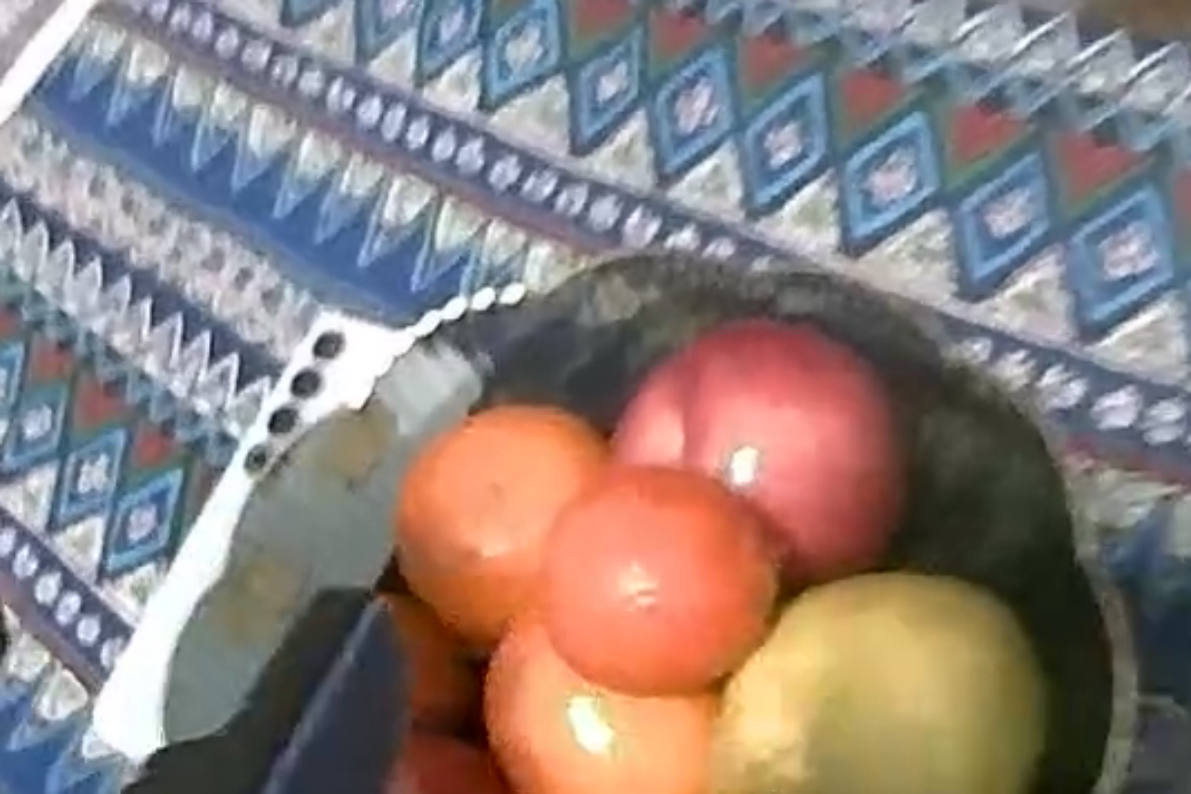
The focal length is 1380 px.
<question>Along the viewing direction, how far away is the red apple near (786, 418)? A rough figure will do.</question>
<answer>0.30m</answer>
